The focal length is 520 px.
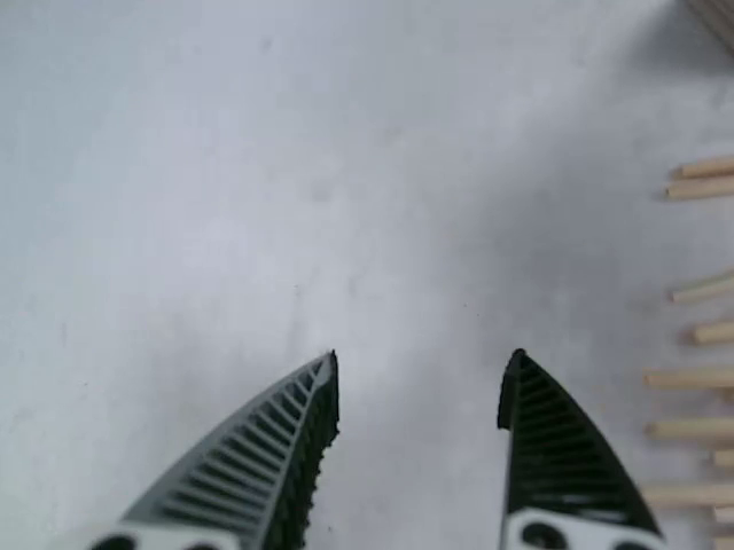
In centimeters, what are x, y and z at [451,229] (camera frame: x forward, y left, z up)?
(16.8, -2.8, 1.5)

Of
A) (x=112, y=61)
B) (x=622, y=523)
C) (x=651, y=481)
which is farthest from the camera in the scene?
(x=112, y=61)

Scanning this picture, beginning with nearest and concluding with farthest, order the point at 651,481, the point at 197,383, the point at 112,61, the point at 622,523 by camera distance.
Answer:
the point at 622,523, the point at 651,481, the point at 197,383, the point at 112,61

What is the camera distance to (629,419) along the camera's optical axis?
5.35 inches

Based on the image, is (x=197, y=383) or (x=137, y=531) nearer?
(x=137, y=531)

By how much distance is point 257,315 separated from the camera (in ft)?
0.607

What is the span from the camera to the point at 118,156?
0.772ft

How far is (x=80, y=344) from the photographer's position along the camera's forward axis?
21.1 cm

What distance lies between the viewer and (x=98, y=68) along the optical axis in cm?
25.9

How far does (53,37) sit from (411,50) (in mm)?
212

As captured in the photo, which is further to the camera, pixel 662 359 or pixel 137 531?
pixel 662 359

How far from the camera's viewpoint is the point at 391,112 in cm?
19.0

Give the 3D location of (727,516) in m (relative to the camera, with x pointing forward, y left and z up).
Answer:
(0.122, -0.086, -0.057)

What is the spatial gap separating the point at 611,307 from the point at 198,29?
0.215 m

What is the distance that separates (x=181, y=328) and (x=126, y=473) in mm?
54

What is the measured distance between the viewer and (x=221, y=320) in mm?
190

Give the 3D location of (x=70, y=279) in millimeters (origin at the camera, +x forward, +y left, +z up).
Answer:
(224, 127, -1)

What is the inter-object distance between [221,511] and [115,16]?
0.897ft

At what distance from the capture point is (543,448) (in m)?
0.092

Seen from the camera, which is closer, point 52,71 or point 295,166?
point 295,166

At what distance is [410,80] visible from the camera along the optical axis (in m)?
0.191

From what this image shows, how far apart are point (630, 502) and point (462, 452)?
0.071 m

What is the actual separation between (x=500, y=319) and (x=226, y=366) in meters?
0.096
